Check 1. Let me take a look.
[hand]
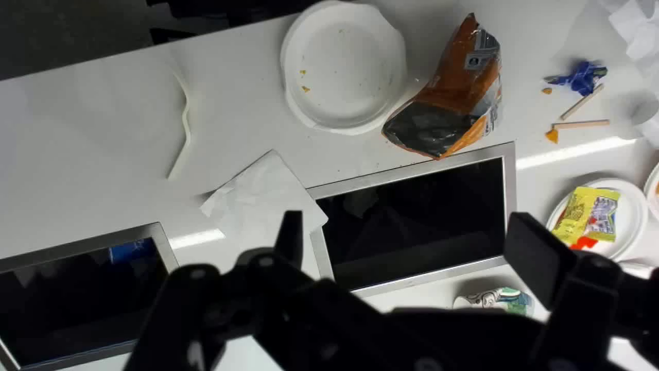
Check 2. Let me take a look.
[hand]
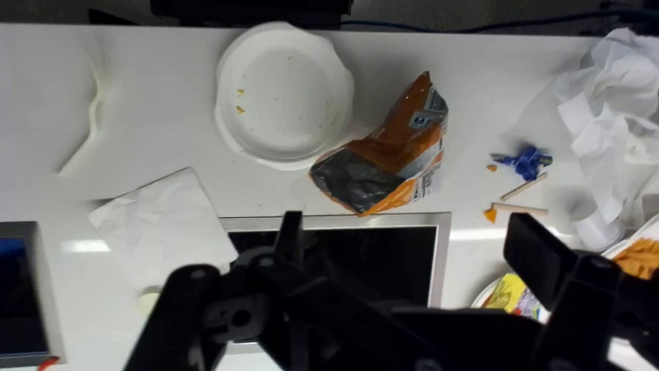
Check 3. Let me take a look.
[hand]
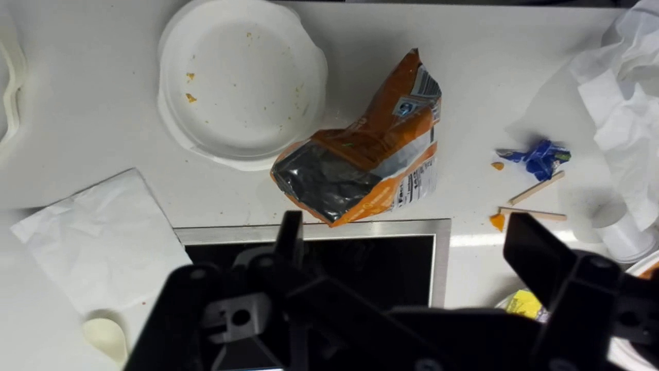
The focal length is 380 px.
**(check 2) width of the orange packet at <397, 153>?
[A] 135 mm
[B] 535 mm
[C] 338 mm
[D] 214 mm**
A

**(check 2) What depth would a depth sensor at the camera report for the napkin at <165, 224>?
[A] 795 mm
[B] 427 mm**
B

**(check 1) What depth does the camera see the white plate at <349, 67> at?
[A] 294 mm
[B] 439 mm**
B

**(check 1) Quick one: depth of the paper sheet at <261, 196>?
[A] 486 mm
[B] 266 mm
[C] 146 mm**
A

